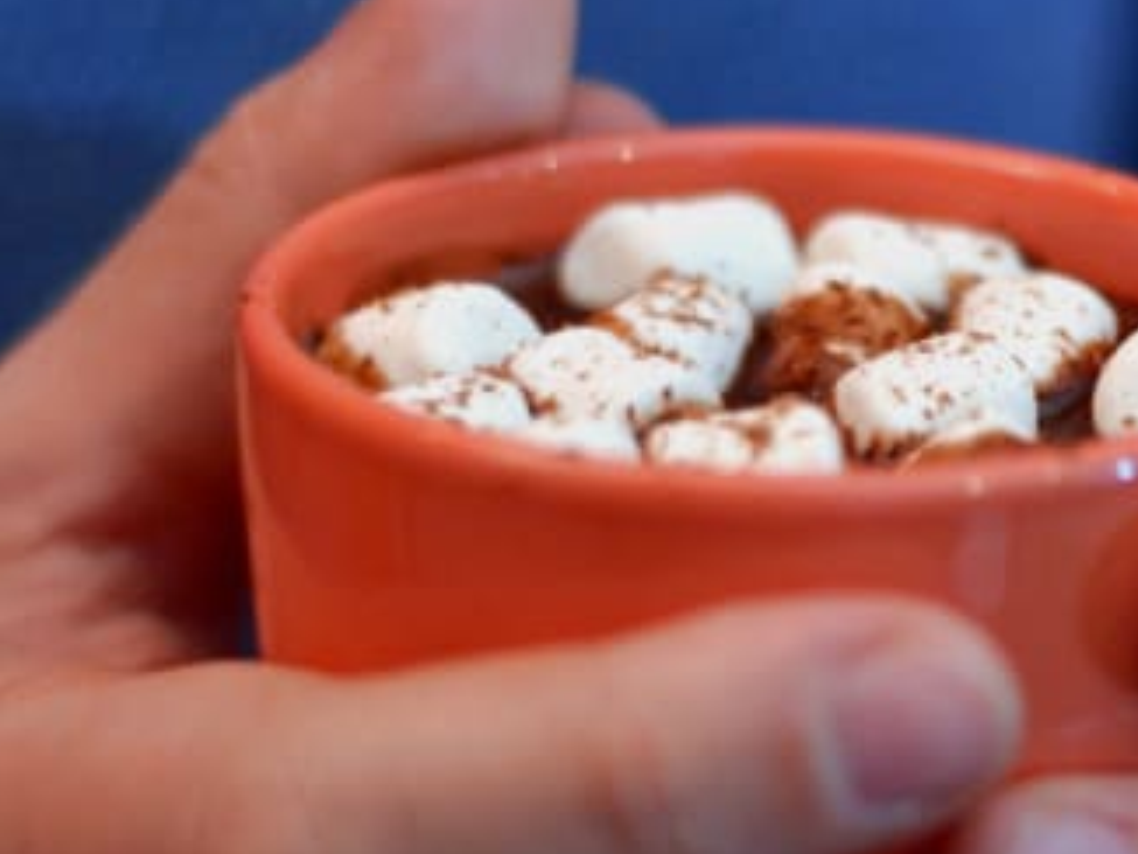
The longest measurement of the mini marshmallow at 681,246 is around 1.9 centimeters.
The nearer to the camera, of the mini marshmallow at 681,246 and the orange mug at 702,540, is the orange mug.
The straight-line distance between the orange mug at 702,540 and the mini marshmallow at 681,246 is 6.6 centimeters.
